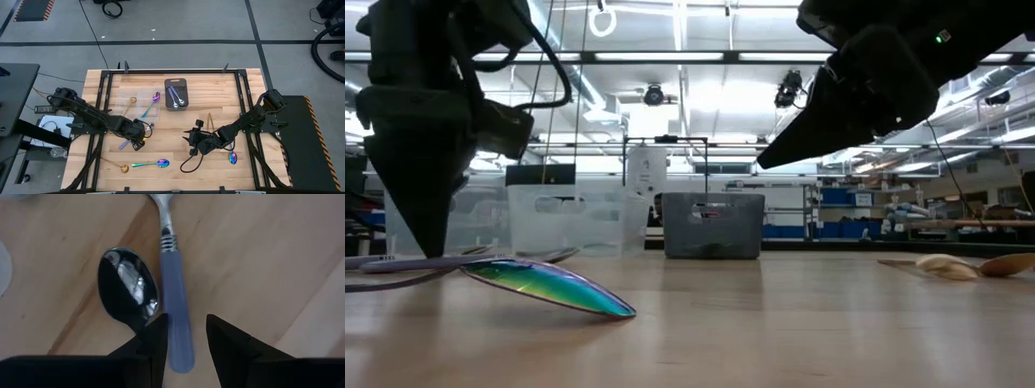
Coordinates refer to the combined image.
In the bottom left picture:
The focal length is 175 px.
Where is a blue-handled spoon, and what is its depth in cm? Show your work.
Pixel: (174, 318)
Endpoints: (162, 284), (184, 281)
Span in the image = √((184 - 162)² + (284 - 281)²) = 22 px
Actual span ≈ 1.4 cm
Depth = focal length · actual span / span in the image = 175 · 1.4 / 22 = 11.1 cm
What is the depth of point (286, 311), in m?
0.135
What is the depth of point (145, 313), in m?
0.102
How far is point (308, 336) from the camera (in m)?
0.144
